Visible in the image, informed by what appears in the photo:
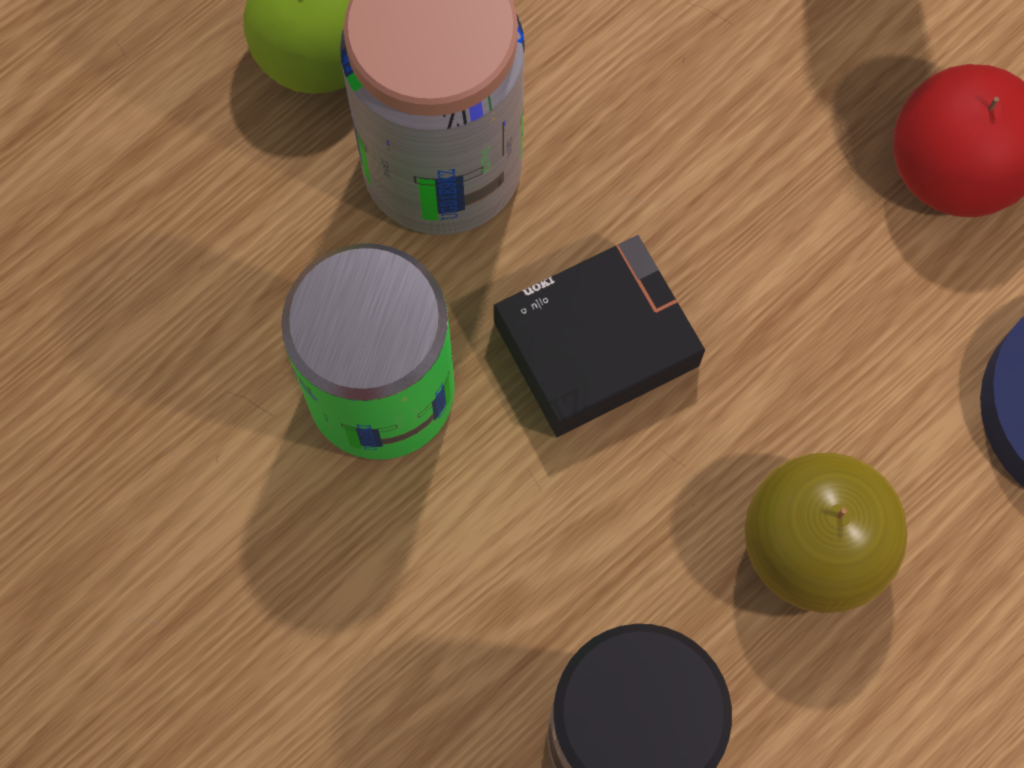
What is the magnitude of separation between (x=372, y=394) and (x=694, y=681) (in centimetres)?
18.5

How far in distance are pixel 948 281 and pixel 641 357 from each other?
0.172m

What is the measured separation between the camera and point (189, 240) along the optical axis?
0.861 metres

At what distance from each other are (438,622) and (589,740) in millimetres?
145

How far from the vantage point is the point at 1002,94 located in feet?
2.659

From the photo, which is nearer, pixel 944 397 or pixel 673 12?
pixel 944 397

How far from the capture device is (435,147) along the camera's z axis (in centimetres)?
75.8

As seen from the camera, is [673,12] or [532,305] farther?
[673,12]

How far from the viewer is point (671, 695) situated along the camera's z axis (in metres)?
0.683

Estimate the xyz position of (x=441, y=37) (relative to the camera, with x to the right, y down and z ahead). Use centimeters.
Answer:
(-3.1, -15.3, 73.2)

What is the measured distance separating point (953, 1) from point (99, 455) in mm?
516

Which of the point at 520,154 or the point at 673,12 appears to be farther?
the point at 673,12

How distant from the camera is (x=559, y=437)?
830mm

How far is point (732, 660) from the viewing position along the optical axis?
79.7 cm

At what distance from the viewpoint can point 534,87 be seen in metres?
0.889

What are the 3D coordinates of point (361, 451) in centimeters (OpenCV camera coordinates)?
(-7.4, 3.3, 81.0)

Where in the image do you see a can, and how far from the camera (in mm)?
[371,349], 727 mm

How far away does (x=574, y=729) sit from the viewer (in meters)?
0.678
